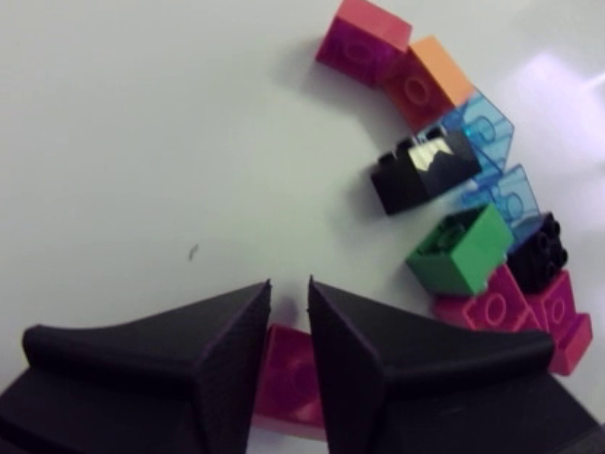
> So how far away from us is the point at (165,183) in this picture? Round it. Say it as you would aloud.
twelve centimetres
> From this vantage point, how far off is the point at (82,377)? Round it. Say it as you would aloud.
five centimetres
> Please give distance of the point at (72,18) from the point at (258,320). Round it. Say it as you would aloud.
seventeen centimetres
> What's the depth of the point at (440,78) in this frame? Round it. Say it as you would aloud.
eleven centimetres
